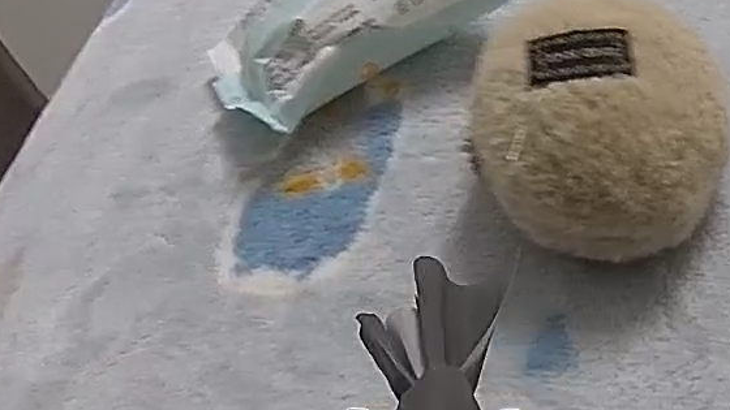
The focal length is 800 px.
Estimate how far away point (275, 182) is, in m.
0.250
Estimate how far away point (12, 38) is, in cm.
67.2
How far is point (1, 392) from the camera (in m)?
0.235
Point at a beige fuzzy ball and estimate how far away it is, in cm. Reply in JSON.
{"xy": [595, 107], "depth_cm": 17.2}
